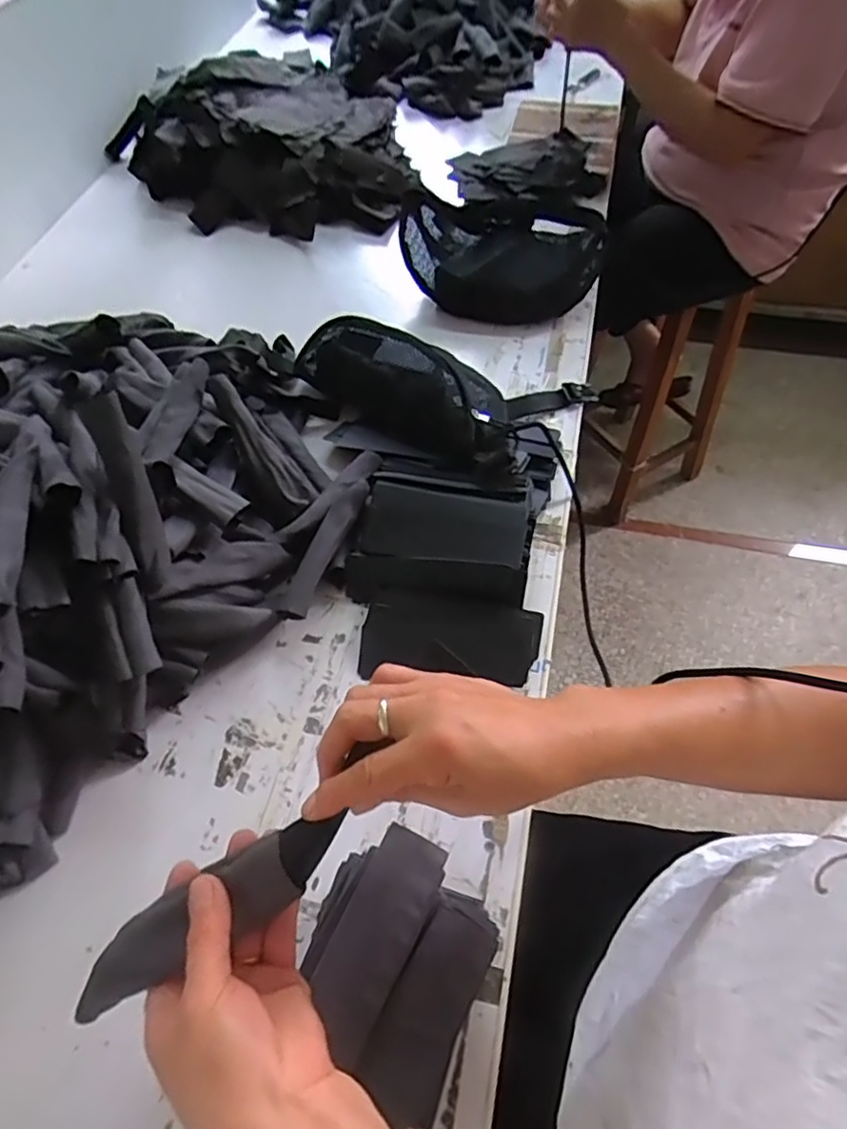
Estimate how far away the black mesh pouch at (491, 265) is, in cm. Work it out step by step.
Edge pixels: (399, 245), (601, 269)
Real span ~ 27.0 cm
Span in the image = sqrt((601 - 399)**2 + (269 - 245)**2) = 203 px
Focal length ~ 630 px
Distance = focal length * real span / span in the image = 630 * 27.0 / 203 = 83.8 cm
